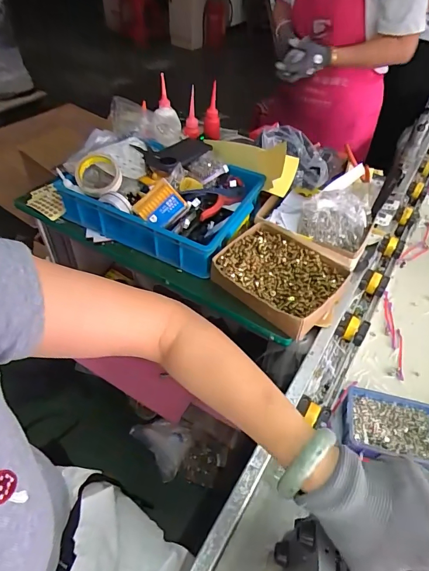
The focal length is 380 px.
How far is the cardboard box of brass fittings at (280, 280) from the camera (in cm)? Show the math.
Edges: (230, 241), (330, 314)
Physical size ≈ 23.1 cm
Size in pixels = √((330 − 230)² + (314 − 241)²) = 124 px
Depth = focal length × physical size / size in pixels = 380 × 23.1 / 124 = 70.8 cm
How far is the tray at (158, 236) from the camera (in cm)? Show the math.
Edges: (60, 195), (264, 179)
Physical size ≈ 45.6 cm
Size in pixels = √((264 − 60)² + (195 − 179)²) = 205 px
Depth = focal length × physical size / size in pixels = 380 × 45.6 / 205 = 84.5 cm
